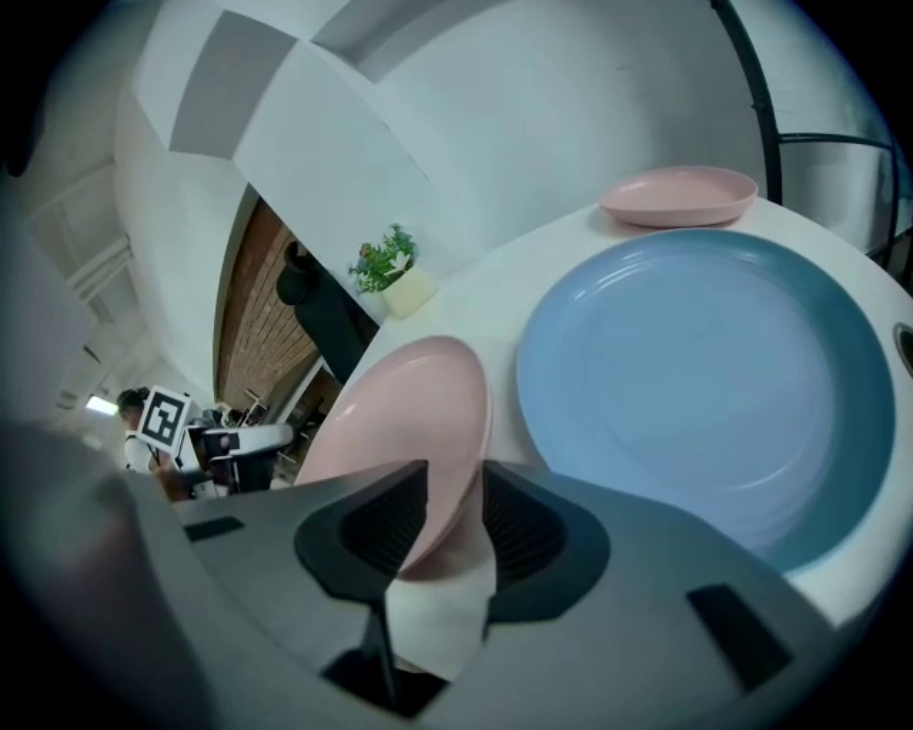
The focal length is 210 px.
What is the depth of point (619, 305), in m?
0.152
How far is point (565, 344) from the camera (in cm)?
15.7
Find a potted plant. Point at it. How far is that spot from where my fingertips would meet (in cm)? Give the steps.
Where the fingertips would meet: pixel (439, 462), depth ≈ 10.7 cm
Potted plant: pixel (388, 273), depth ≈ 43.2 cm
Ahead = object depth − fingertip depth = 43.2 − 10.7 = 32.5 cm
Right of the fingertips ≈ -13.0 cm
Down from the fingertips ≈ -24.2 cm
Total distance = √(ahead² + right² + down²) = √(32.5² + (-13.0)² + (-24.2)²) = 42.6 cm
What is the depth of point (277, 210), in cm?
45.4
